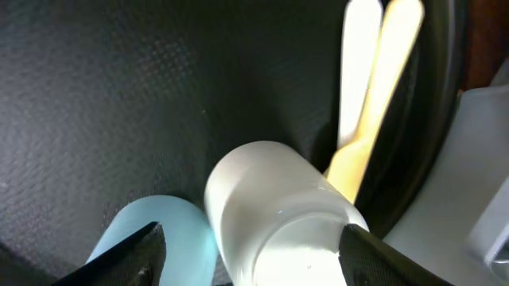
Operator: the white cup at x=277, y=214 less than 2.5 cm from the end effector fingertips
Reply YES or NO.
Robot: YES
